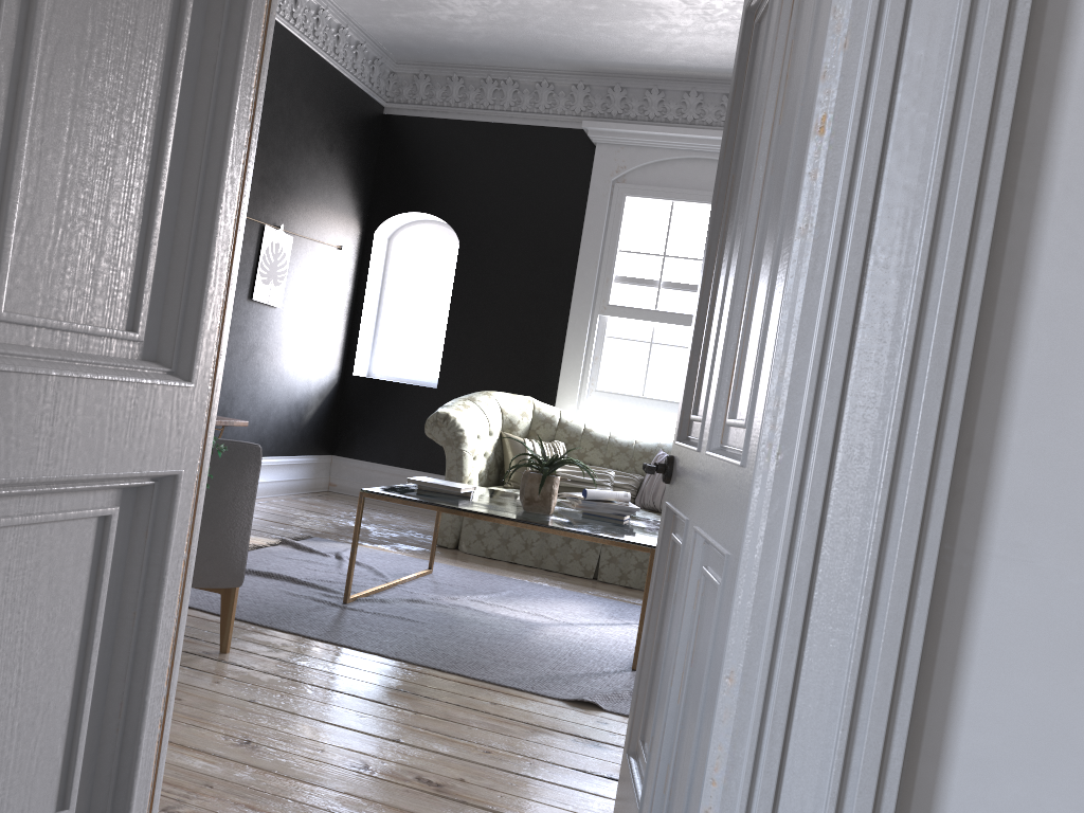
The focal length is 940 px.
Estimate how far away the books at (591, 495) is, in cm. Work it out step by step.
Edge pixels: (562, 493), (630, 498)
Actual size ~ 36.5 cm
Apparent size = sqrt((630 - 562)**2 + (498 - 493)**2) = 68 px
Distance from the camera = focal length * actual size / apparent size = 940 * 36.5 / 68 = 504.6 cm
